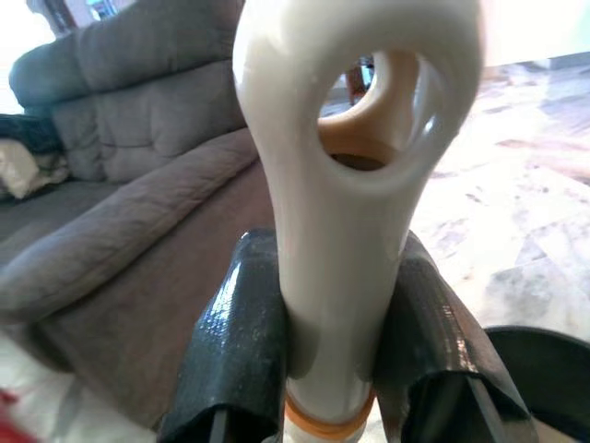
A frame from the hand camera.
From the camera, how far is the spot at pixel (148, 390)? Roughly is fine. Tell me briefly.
Estimated at 831 mm.
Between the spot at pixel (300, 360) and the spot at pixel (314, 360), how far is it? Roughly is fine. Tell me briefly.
3 mm or so.
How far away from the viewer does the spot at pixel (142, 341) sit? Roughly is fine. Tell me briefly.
804 mm or so.
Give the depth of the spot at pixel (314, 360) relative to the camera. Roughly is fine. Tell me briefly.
Depth: 71 mm.
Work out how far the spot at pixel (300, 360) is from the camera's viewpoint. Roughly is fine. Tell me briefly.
Estimated at 72 mm.
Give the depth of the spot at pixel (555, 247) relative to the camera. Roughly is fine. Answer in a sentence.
It's roughly 1078 mm from the lens.
